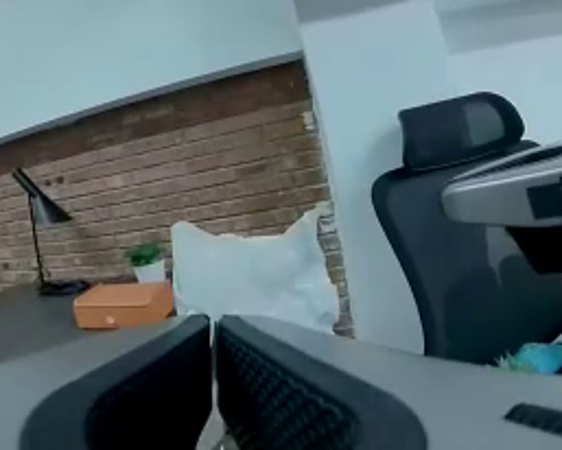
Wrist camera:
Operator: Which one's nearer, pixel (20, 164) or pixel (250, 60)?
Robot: pixel (250, 60)
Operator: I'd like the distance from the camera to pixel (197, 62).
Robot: approx. 96.1 cm
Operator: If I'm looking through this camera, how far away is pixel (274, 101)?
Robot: approx. 111.4 cm
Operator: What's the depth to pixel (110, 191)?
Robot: approx. 121.8 cm
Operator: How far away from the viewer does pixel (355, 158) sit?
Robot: approx. 95.2 cm
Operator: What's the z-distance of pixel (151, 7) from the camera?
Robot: approx. 91.9 cm
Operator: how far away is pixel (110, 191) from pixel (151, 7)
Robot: approx. 74.3 cm
